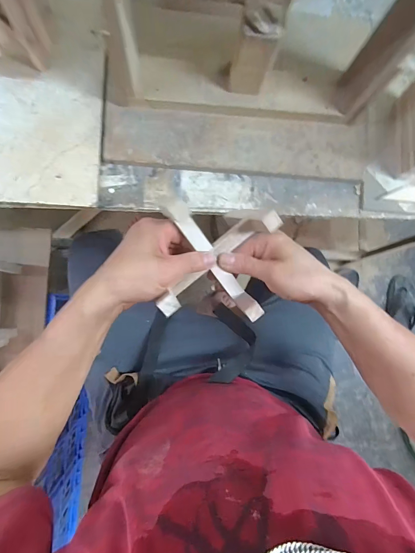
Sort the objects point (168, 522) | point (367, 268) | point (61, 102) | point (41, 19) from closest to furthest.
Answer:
point (168, 522) → point (41, 19) → point (61, 102) → point (367, 268)

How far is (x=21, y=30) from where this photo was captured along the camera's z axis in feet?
1.47

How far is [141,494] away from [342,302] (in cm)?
27.3

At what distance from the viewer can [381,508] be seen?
0.20 m

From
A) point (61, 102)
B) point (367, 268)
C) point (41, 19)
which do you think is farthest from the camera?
point (367, 268)

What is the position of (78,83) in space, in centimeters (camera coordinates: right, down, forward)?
(-21.6, -32.2, 53.6)

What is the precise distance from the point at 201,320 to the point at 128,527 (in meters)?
0.38

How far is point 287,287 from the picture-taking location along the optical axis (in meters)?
0.35

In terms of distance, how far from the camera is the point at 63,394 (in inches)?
13.10

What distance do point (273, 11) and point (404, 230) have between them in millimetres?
1015

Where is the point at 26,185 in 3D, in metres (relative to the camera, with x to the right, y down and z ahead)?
(-0.289, -0.144, 0.504)

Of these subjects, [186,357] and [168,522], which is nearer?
[168,522]

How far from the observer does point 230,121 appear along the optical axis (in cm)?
54.2

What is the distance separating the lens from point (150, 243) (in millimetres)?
323

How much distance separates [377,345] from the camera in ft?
1.19

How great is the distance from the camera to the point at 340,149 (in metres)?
0.57

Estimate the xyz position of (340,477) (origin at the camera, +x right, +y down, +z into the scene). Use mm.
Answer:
(96, 146, 225)

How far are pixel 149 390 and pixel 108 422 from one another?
0.248ft

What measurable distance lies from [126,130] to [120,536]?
1.751 feet

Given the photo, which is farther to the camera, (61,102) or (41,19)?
(61,102)

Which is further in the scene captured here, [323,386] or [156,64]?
[323,386]

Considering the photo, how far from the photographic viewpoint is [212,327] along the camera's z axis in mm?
565

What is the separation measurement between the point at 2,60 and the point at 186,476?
0.64 m
